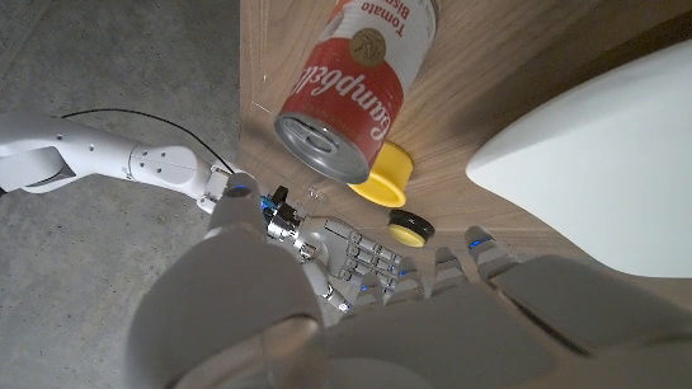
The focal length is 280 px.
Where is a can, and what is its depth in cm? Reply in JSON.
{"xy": [354, 83], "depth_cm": 15.1}
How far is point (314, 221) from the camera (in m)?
0.483
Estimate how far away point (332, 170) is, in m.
0.199
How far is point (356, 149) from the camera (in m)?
0.154
